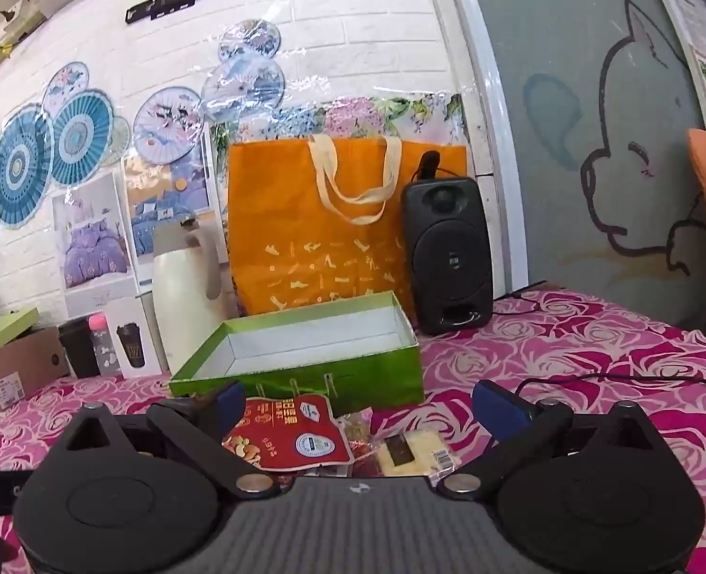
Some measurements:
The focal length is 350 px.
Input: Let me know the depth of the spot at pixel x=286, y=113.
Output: 56.4 cm
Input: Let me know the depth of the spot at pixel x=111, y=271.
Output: 59.5 cm
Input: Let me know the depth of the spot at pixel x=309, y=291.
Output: 55.1 cm
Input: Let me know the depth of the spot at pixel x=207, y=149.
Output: 56.9 cm
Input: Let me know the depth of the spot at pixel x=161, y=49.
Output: 52.7 cm
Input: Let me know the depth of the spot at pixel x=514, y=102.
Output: 57.2 cm
